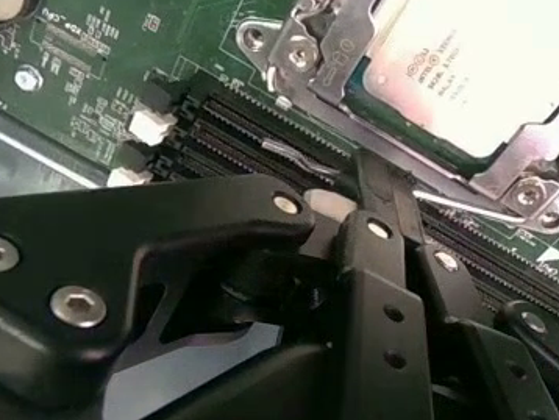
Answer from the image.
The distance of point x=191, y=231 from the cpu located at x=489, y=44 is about 87 millimetres.
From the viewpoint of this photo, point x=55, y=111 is 192 millimetres away.
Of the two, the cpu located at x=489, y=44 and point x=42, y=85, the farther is point x=42, y=85.
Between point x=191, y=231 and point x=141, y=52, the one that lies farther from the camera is point x=141, y=52.
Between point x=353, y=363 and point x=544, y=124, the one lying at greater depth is point x=544, y=124.
